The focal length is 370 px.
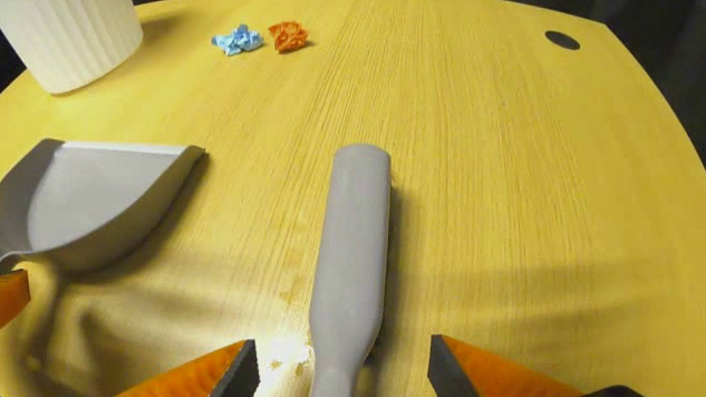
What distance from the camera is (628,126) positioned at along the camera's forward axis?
30.7cm

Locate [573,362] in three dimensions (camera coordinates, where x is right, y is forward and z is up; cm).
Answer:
(14.6, 17.7, -12.2)

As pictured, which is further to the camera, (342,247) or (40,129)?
(40,129)

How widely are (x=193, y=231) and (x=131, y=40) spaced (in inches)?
16.76

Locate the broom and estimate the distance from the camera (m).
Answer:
(347, 274), 0.172 m

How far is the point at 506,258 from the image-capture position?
22.7 cm

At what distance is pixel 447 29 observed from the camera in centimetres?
42.1

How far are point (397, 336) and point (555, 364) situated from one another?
4.30 inches

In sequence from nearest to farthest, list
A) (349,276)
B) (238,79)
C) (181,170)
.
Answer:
(349,276)
(181,170)
(238,79)

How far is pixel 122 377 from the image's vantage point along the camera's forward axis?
0.18 m

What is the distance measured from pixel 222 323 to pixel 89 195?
195 mm

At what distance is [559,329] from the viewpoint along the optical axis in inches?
7.58

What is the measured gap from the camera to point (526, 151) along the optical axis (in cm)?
28.5

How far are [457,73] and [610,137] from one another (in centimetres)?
18.5

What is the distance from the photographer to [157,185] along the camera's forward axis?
236 millimetres

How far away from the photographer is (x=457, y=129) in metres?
0.30

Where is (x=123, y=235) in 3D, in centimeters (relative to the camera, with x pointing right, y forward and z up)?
(-16.7, 22.0, -3.2)
